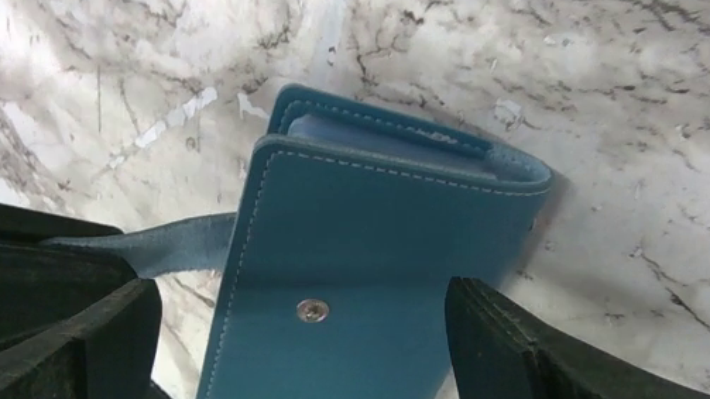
**Question:** Is the silver snap offset from the gripper's forward axis by more than 0.05 metres? Return a boolean.
**Answer:** False

**Question:** Hey, is the card holder at column 391, row 203 more than 0.07 metres away from the gripper's fingertips if you measure in a straight line? Return a boolean.
**Answer:** False

